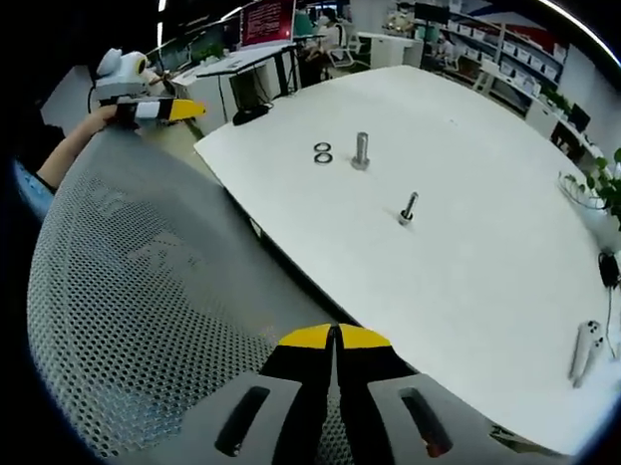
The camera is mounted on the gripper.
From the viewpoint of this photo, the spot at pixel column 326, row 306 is 10.6 in away.
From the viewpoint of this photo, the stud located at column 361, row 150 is 13.3 in away.
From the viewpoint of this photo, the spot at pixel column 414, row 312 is 8.7 in away.
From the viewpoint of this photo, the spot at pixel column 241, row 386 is 2.2 in away.
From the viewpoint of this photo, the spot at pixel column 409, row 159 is 14.5 in away.
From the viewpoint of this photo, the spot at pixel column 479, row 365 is 6.3 in away.
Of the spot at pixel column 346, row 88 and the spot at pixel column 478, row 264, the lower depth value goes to the spot at pixel column 478, row 264.
